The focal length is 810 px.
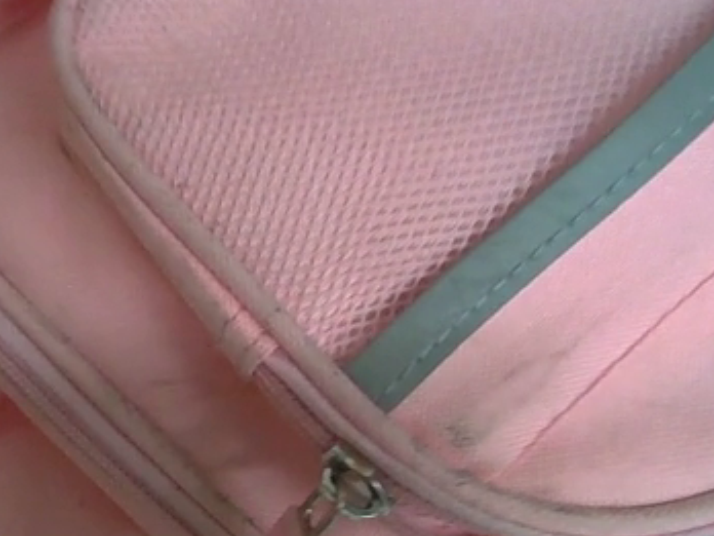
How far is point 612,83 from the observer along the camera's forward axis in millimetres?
136

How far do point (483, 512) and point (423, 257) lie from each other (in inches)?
1.46

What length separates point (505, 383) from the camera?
120 mm

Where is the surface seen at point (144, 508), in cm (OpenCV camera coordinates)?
(-3.4, 3.9, 12.7)

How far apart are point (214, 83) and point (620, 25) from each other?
6.7 cm

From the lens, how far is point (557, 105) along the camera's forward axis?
133 millimetres

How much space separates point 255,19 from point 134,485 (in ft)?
0.256

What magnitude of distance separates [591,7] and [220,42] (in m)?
0.062

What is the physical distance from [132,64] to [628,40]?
8.0 centimetres

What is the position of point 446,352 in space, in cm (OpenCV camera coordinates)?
(1.2, 1.2, 11.6)

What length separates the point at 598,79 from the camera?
0.446ft

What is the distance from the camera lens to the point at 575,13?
141 mm

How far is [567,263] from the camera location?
0.124 meters

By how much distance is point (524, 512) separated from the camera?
120 mm

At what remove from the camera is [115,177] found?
119mm

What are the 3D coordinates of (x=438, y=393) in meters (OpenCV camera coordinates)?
(0.011, 0.017, 0.115)

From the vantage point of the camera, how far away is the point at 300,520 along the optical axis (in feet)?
0.374
